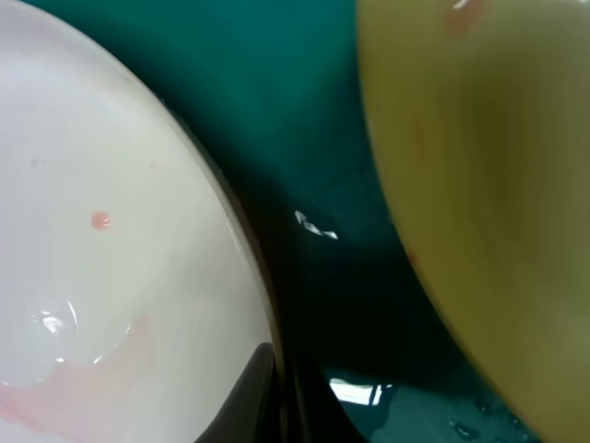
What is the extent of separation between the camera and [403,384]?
9.6 centimetres

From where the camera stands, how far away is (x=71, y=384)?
0.398 ft

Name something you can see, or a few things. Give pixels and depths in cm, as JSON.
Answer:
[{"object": "smeared yellow-green plate", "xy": [508, 160], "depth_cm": 7.4}]

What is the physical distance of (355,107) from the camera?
87 millimetres

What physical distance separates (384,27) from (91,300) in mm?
105

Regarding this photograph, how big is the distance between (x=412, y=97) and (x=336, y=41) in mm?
21

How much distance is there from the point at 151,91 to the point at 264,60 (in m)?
0.030

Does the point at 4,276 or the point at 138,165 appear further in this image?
the point at 4,276

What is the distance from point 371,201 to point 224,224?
0.035 meters

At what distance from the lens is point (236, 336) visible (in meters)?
0.101

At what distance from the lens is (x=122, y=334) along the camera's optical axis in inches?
4.44

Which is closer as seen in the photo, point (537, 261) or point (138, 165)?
point (537, 261)

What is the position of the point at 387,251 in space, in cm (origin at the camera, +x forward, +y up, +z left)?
(9.1, -0.7, -2.1)

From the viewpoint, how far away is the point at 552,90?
67 mm

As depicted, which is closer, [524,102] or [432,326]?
[524,102]

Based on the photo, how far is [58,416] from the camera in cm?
12.4

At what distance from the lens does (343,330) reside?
9.8 cm

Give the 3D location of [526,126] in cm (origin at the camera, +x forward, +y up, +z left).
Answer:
(7.1, 1.7, -4.1)
